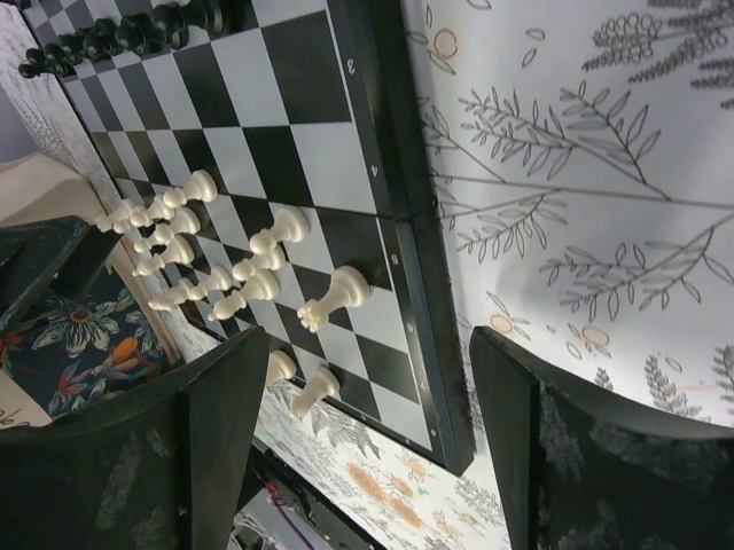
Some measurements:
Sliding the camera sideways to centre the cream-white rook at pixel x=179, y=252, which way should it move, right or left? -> left
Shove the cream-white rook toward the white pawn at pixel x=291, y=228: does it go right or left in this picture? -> right
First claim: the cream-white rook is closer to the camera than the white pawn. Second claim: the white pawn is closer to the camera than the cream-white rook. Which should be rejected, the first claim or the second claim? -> the first claim
